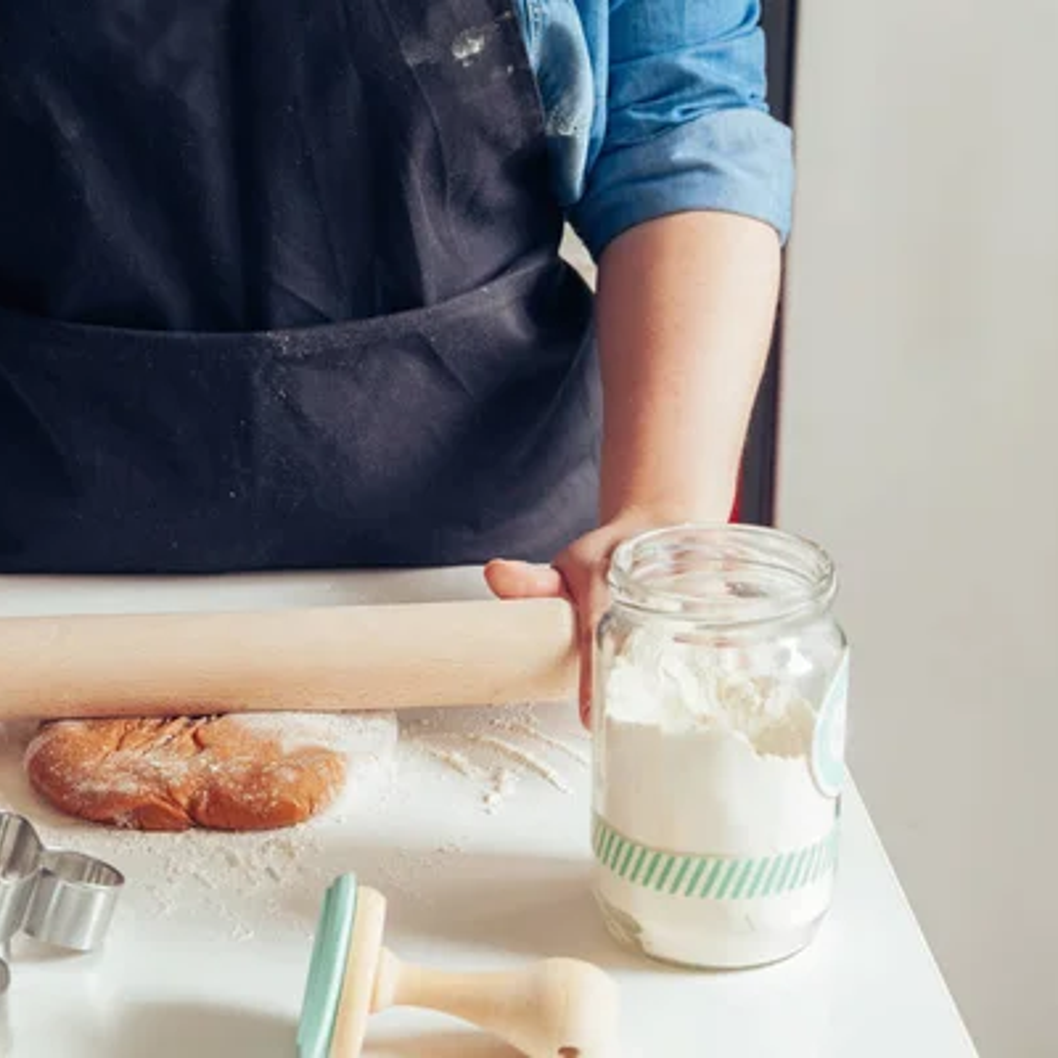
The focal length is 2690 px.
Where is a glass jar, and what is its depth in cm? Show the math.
Position in the image: (720, 747)
Endpoints: (710, 964), (726, 525)
Apparent span = sqrt((726 - 710)^2 + (964 - 525)^2) = 439 px
Actual span: about 15.9 cm
Distance from the camera = focal length * actual span / apparent span = 2690 * 15.9 / 439 = 97.4 cm
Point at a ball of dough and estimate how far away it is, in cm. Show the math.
Position in the image: (183, 773)
Endpoints: (27, 765), (345, 778)
Apparent span = sqrt((345 - 27)^2 + (778 - 765)^2) = 318 px
Actual span: about 12.8 cm
Distance from the camera = focal length * actual span / apparent span = 2690 * 12.8 / 318 = 108.3 cm
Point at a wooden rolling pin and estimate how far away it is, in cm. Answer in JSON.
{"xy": [186, 665], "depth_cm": 112.9}
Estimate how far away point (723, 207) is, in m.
1.334
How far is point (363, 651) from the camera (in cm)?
113.2
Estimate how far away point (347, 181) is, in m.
1.320
